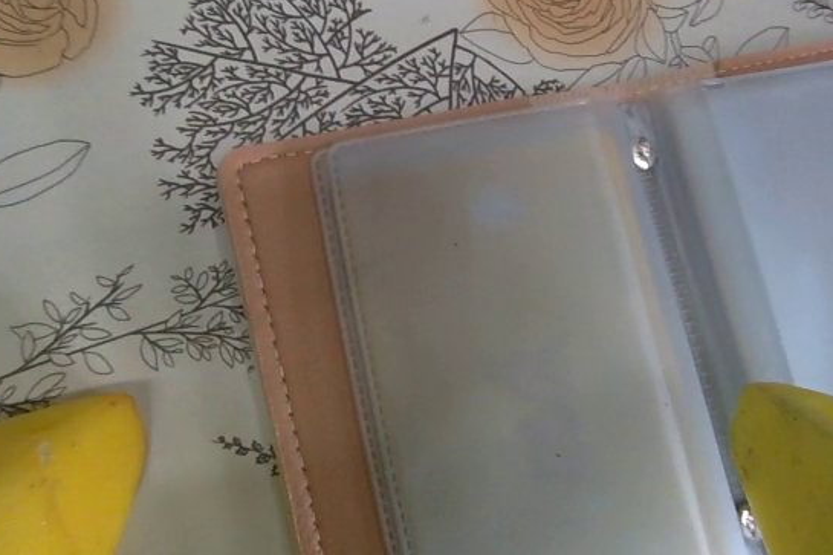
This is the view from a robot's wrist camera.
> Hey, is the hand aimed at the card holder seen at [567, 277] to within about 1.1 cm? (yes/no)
no
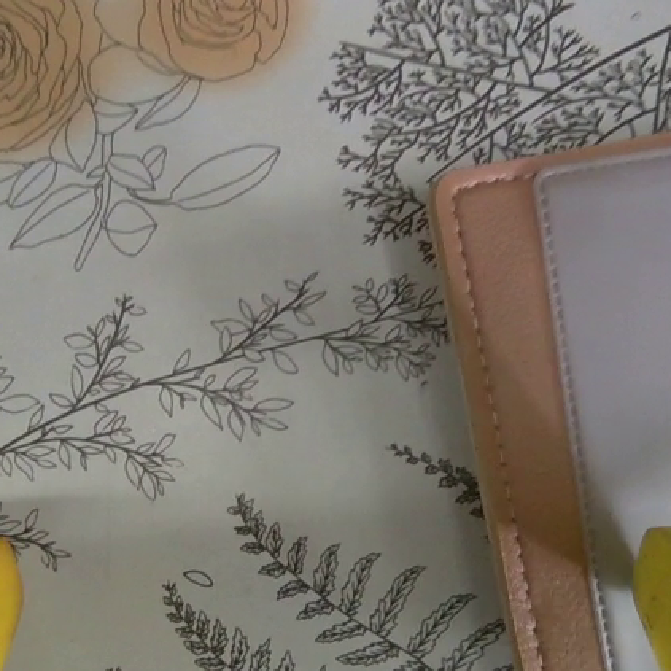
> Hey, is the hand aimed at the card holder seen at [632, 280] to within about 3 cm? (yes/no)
no
